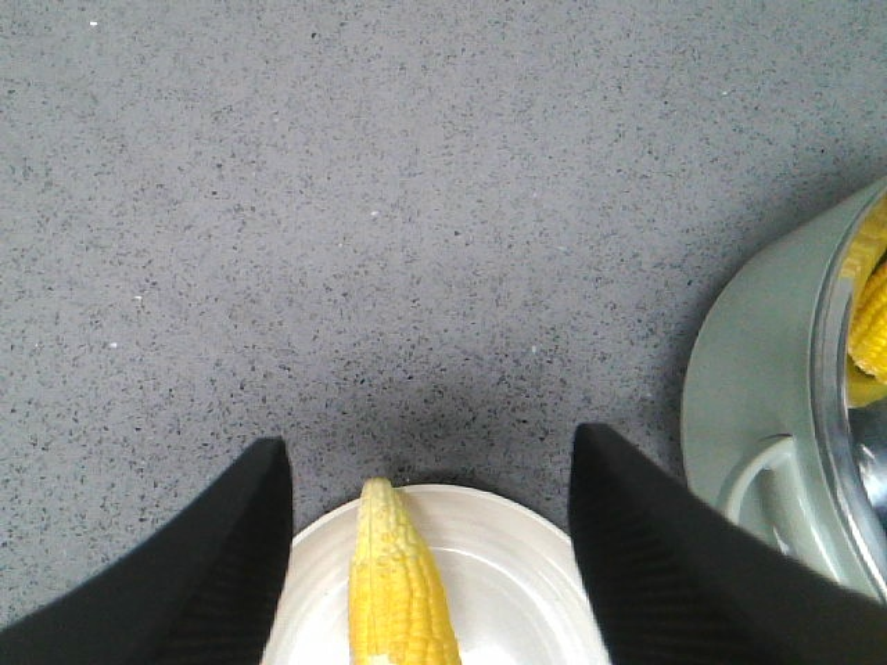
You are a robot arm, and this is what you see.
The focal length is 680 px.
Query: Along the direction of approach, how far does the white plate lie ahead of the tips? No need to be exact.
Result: Around 15 centimeters forward.
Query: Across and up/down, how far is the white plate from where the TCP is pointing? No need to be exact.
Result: Shift 5 centimeters to the right and 18 centimeters down.
